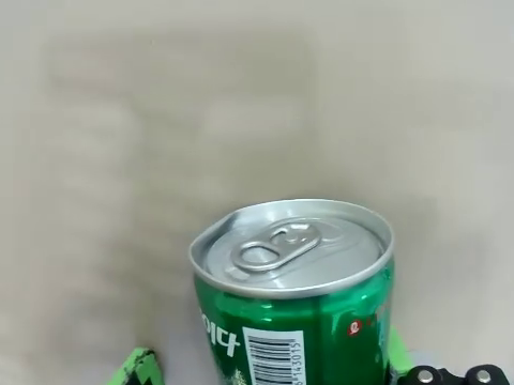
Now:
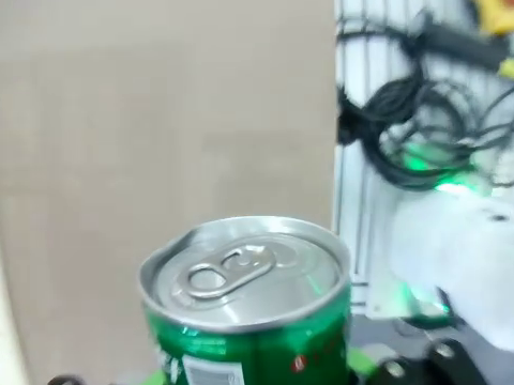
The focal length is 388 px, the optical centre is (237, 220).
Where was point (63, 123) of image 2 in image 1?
[44, 178]
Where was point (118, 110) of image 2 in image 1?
[220, 152]
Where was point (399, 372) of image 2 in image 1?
on the gripper
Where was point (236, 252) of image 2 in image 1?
moved
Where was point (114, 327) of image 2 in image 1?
out of view
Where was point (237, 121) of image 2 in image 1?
[485, 200]
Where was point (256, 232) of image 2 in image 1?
moved
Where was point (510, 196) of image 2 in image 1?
out of view
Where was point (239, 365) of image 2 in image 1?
moved
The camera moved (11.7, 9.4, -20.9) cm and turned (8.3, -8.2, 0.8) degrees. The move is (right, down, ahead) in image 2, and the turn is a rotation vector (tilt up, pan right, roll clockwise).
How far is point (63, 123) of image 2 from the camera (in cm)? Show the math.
In image 1: (44, 178)
Lens distortion: too large to triangulate
Depth ≈ 32.8 cm
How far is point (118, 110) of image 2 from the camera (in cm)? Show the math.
In image 1: (220, 152)
Lens distortion: too large to triangulate
Depth ≈ 32.5 cm
